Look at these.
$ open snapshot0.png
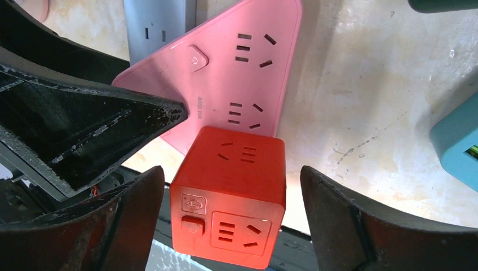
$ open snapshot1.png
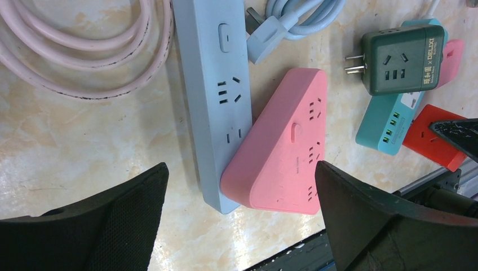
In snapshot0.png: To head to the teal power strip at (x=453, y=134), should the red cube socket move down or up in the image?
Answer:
Up
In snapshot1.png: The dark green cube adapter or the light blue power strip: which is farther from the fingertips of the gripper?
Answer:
The light blue power strip
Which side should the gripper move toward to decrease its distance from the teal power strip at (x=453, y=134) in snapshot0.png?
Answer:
Right
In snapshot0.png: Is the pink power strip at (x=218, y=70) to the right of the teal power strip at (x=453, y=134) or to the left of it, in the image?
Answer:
Left
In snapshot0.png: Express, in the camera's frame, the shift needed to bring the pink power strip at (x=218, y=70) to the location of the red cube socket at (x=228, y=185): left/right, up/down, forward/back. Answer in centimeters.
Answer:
0.7 cm to the right / 6.4 cm down / 2.5 cm back
